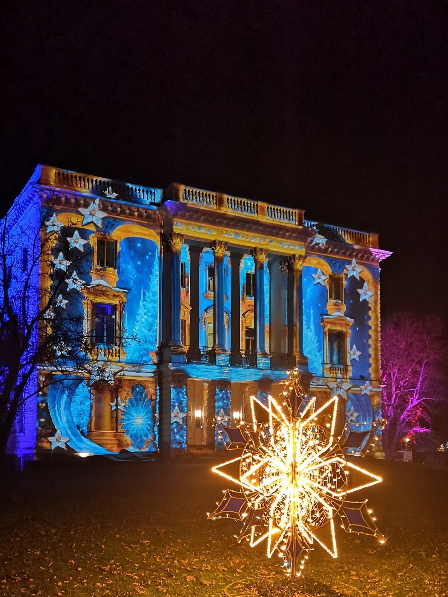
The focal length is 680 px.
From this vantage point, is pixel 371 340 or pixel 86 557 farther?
pixel 371 340

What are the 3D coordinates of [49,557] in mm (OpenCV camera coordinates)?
(-2896, 4305, 11258)

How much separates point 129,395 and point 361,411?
15409 millimetres

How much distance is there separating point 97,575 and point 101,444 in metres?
23.8

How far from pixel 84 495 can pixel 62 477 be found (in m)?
4.00

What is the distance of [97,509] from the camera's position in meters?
15.9

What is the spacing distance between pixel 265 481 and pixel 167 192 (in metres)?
30.4

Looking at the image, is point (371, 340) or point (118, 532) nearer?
point (118, 532)

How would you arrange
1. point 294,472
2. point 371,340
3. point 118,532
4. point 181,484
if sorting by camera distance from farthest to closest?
point 371,340 > point 181,484 > point 118,532 > point 294,472

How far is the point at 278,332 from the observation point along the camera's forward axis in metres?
41.4

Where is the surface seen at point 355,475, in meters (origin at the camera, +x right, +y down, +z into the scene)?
(3.64, 4.89, 18.73)

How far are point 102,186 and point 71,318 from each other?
551 inches

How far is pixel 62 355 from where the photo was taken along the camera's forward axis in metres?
22.7

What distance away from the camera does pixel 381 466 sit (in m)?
29.4

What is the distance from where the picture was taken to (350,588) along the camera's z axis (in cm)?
1041

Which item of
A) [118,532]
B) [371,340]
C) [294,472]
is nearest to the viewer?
[294,472]

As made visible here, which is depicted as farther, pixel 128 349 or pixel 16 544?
pixel 128 349

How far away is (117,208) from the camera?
36.1 meters

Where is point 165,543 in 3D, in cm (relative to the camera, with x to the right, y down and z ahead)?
(-110, 463, 1283)

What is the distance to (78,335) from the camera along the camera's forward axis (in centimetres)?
2748

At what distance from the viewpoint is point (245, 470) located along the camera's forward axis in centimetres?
998

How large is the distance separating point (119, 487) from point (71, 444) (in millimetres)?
13656

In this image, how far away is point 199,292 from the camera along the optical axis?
4038cm
